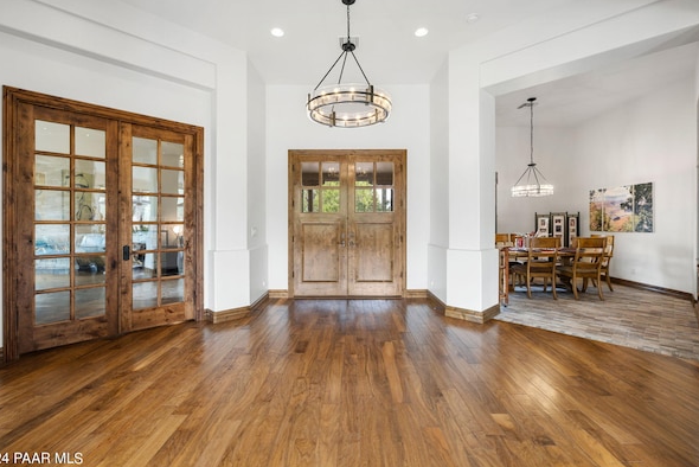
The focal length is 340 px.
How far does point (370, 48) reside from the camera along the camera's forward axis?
4.57 metres

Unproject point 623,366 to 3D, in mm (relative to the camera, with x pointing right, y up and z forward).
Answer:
(2511, -1220, 3136)

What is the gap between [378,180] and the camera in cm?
587

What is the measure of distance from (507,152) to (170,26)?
767 cm

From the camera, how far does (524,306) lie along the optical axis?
5362 mm

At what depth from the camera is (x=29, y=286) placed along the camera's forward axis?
10.9 feet

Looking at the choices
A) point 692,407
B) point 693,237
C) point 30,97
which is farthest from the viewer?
point 693,237

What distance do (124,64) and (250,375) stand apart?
3683 millimetres

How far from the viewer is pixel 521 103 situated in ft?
22.5

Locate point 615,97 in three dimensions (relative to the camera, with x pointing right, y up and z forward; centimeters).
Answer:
(525, 268, 667)

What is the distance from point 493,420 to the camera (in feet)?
7.41

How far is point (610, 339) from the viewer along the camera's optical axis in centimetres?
384

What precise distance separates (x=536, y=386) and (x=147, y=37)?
5315mm

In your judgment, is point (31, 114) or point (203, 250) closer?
point (31, 114)

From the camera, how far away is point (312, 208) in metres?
5.88

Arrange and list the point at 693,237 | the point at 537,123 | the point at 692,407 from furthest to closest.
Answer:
the point at 537,123 > the point at 693,237 > the point at 692,407

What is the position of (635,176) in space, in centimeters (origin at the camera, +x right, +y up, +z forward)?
(581, 117, 690)

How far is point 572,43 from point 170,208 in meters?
5.12

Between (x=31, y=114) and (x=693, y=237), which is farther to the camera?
(x=693, y=237)

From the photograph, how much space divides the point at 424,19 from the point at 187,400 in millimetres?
4549

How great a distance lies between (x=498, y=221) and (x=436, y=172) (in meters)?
3.99

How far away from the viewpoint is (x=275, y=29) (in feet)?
13.5
